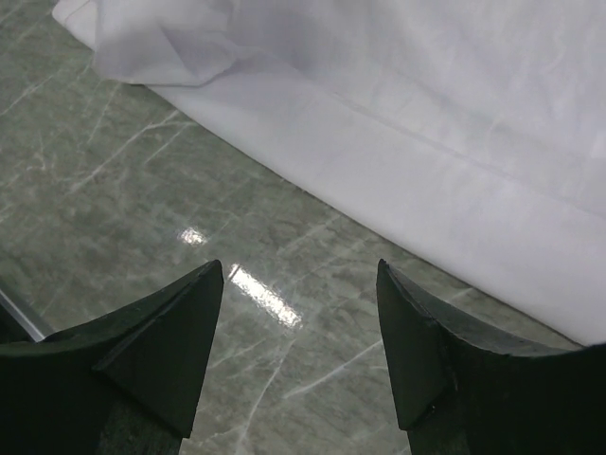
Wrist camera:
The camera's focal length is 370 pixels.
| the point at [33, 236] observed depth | 38.3 centimetres |
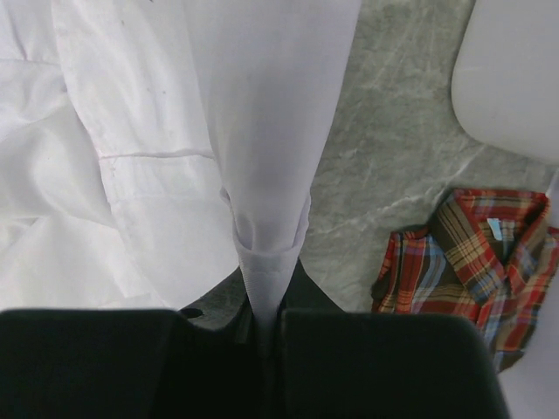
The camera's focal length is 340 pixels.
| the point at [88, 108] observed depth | 20.5 centimetres |
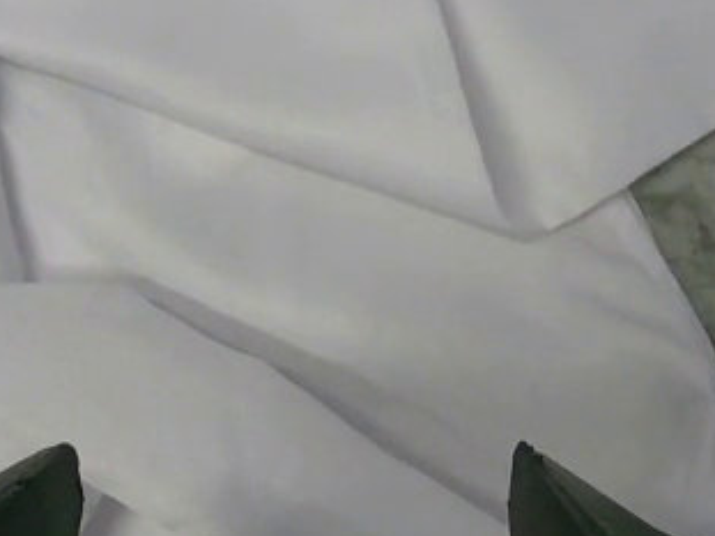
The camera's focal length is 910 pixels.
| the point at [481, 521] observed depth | 22.2 centimetres |
